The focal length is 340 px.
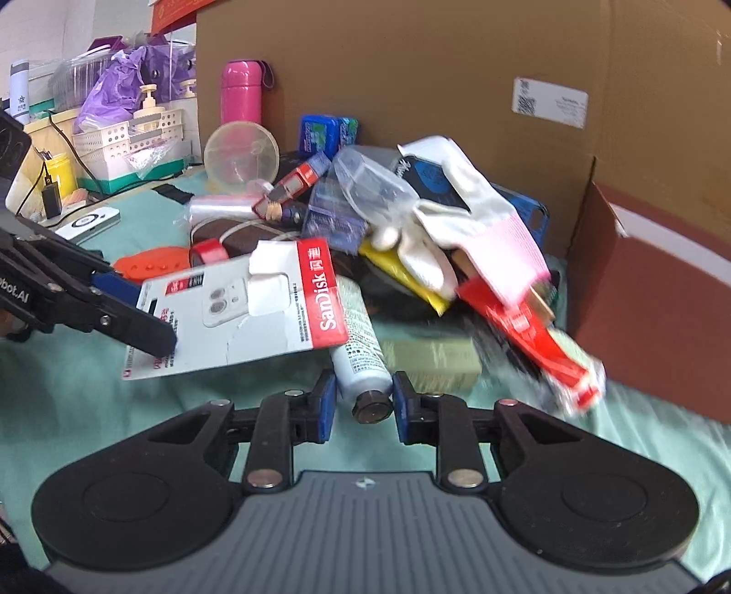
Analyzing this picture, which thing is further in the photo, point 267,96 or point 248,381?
point 267,96

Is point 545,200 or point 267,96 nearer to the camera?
point 545,200

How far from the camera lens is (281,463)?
6.2 cm

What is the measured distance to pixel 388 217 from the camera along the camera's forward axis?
215mm

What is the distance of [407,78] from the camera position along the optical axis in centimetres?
33.9

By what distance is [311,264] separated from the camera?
175 mm

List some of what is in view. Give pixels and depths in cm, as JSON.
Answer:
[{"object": "white SanDisk card package", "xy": [237, 306], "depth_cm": 16.3}, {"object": "maroon box", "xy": [658, 310], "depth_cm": 16.2}, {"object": "black cap", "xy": [372, 408], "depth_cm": 12.4}]

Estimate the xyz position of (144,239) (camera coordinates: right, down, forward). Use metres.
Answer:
(-0.254, -0.072, 0.318)

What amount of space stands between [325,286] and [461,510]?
0.425 ft

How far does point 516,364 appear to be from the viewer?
18.8 centimetres

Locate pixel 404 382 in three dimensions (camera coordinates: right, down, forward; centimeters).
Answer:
(1.2, 2.8, 11.9)

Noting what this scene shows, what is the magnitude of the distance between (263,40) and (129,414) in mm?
530

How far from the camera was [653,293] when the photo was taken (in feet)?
0.52

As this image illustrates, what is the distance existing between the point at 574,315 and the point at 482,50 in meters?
0.29

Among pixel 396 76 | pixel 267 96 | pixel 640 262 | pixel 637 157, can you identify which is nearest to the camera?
pixel 640 262

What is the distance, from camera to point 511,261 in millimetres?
206

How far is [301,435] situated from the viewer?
9.4cm

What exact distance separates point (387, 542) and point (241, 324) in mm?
134
